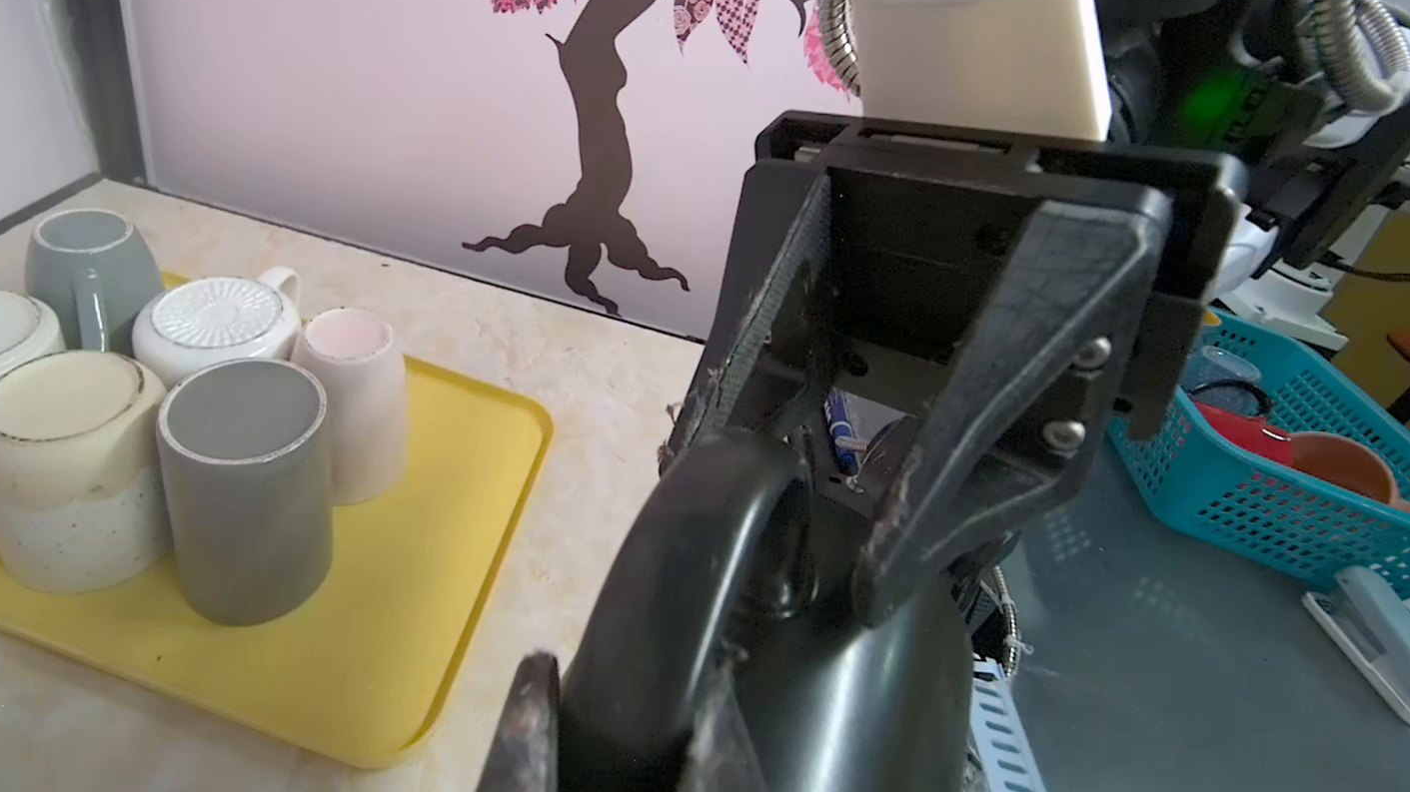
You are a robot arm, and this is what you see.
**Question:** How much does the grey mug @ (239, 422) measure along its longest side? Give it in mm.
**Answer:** Approx. 134 mm.

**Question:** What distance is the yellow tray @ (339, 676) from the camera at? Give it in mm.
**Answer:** Approx. 357 mm.

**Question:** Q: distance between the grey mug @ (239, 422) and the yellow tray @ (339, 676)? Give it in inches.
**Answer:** Approx. 5.5 in.

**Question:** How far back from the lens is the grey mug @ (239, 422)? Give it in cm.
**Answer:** Approx. 32.8 cm.

